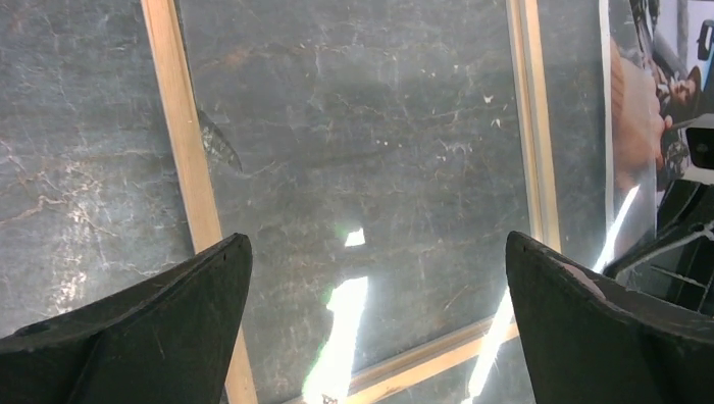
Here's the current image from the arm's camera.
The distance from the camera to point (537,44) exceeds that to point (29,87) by 6.1 inches.
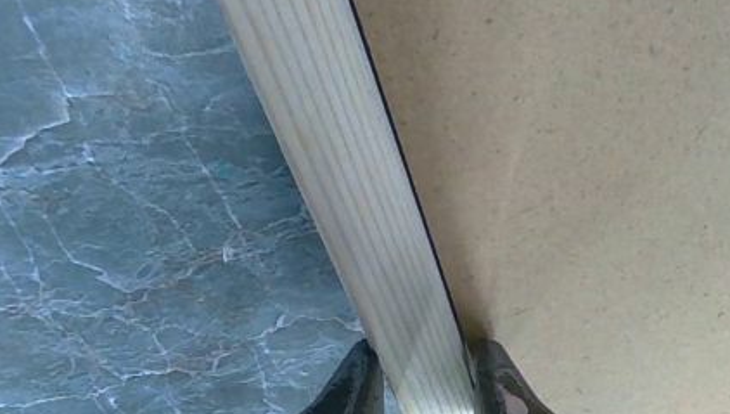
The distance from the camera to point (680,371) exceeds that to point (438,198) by 1.0 inches.
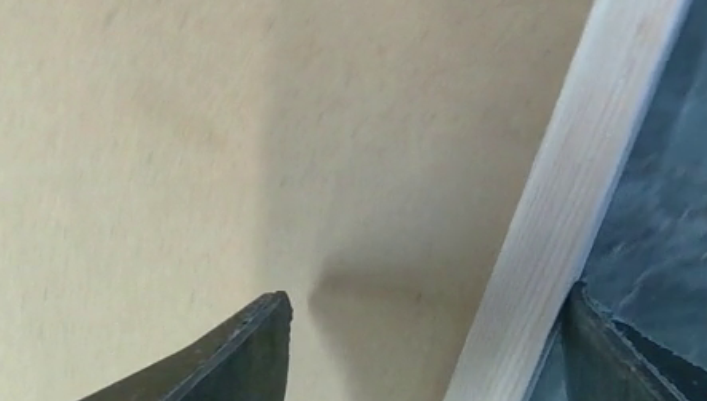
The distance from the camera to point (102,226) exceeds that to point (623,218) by 2.2 inches.
